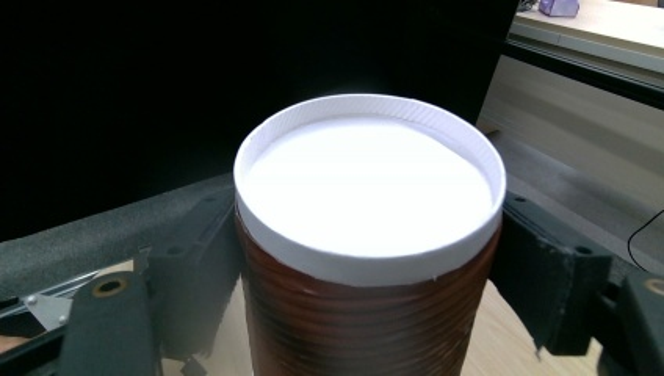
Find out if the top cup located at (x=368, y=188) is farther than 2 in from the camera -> yep
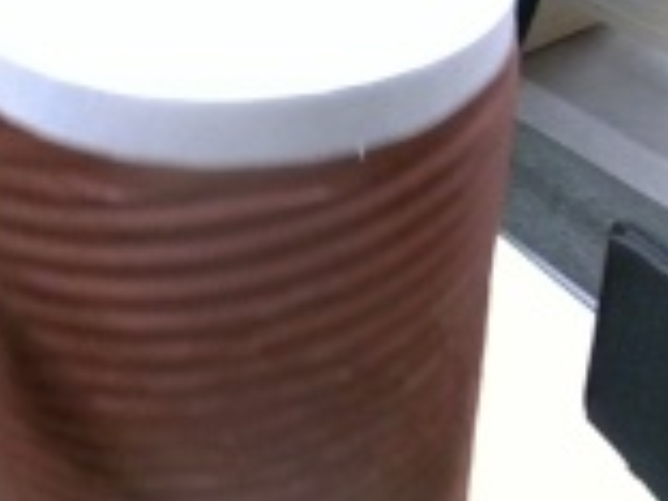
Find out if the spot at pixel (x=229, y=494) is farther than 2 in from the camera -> yep
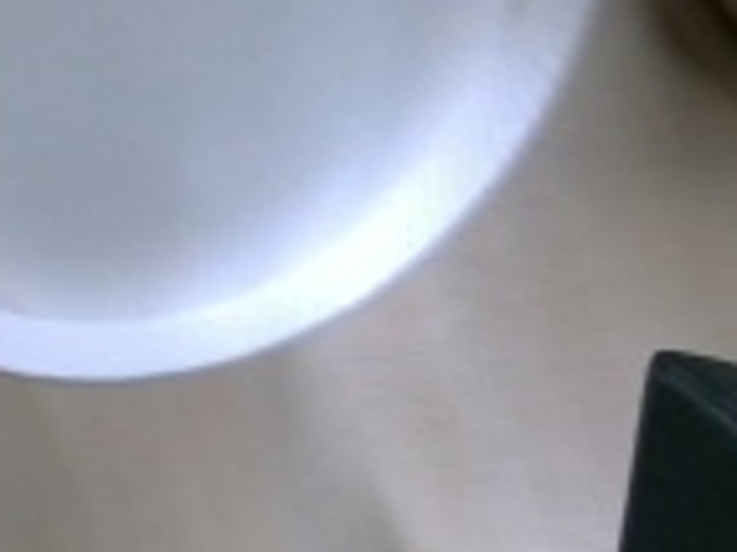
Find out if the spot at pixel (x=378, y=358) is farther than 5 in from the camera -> yep
